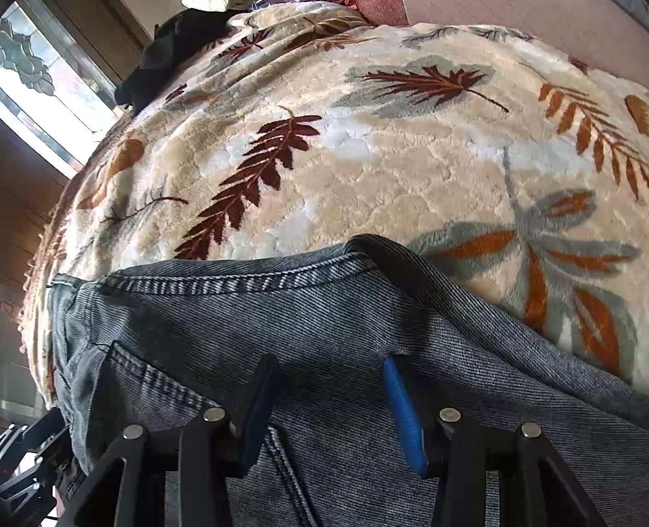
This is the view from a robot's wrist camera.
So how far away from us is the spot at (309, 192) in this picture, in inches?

7.1 inches

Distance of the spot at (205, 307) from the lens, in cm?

13.5 centimeters

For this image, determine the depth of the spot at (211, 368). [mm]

117 millimeters

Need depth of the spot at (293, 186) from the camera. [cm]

18.8 centimeters

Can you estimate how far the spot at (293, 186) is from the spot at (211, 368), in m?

0.126 meters

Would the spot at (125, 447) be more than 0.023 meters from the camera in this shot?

Yep

